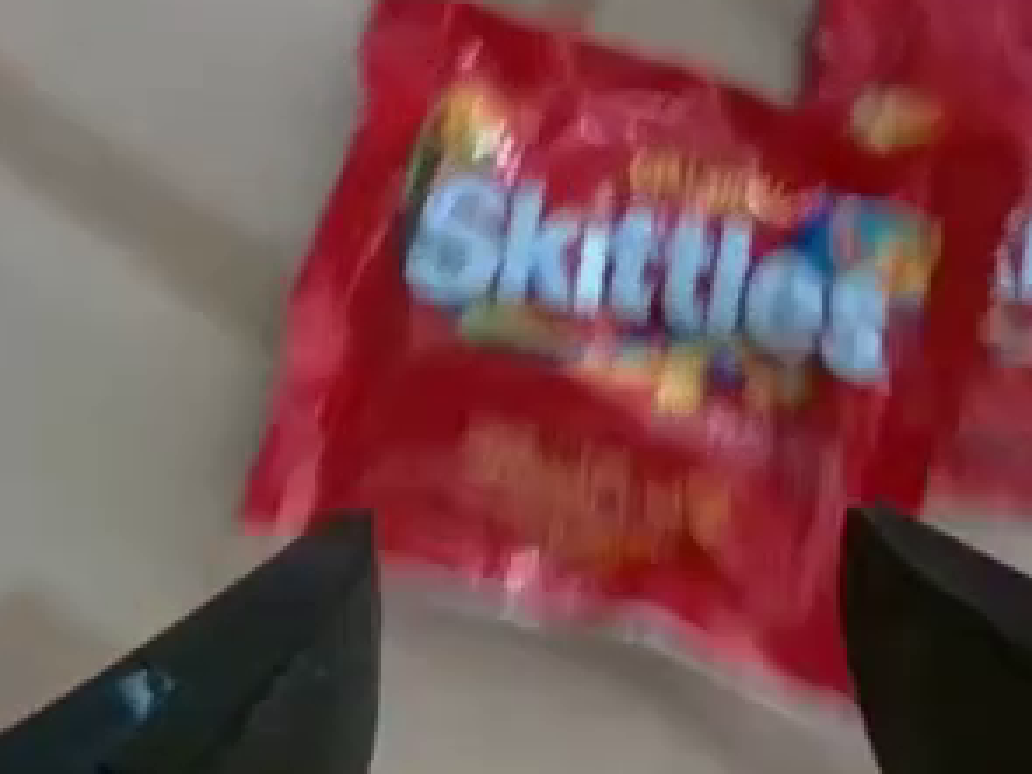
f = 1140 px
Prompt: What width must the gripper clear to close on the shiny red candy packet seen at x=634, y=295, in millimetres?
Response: 81 millimetres

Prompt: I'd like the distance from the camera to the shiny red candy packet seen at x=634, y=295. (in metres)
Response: 0.139 metres

